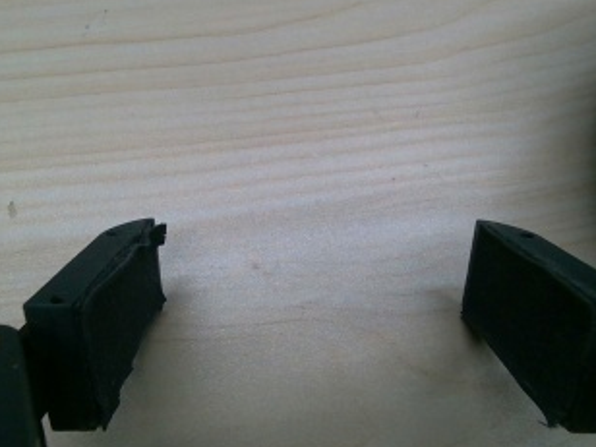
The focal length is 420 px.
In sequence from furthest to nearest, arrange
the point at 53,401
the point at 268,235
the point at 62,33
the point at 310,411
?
the point at 62,33 → the point at 268,235 → the point at 310,411 → the point at 53,401

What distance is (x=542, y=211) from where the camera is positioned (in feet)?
0.401

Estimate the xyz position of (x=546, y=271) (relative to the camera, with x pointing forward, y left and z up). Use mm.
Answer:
(70, -40, -8)

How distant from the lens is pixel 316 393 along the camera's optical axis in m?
0.095

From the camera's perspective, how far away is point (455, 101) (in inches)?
5.60

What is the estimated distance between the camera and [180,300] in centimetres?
10.3

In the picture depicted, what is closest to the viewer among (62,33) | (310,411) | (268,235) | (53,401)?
(53,401)

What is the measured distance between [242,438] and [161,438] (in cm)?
1.8

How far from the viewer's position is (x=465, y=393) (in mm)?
96

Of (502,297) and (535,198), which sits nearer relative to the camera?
(502,297)

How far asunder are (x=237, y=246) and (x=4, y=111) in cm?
9.2

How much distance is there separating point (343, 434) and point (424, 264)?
47 mm

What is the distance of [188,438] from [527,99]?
0.145m

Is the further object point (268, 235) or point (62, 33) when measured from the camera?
point (62, 33)

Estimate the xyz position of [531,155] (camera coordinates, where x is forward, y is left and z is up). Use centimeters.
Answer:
(13.2, -7.2, 2.1)

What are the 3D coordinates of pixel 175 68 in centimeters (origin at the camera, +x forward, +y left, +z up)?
(14.4, 4.3, 5.4)

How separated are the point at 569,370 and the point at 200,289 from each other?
0.077 metres

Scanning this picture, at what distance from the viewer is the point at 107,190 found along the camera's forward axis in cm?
11.8

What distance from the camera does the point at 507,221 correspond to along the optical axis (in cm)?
12.0

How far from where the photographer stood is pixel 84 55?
0.478ft

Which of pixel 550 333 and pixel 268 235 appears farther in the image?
pixel 268 235

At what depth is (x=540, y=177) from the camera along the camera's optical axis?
0.128 m

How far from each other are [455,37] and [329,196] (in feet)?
0.287
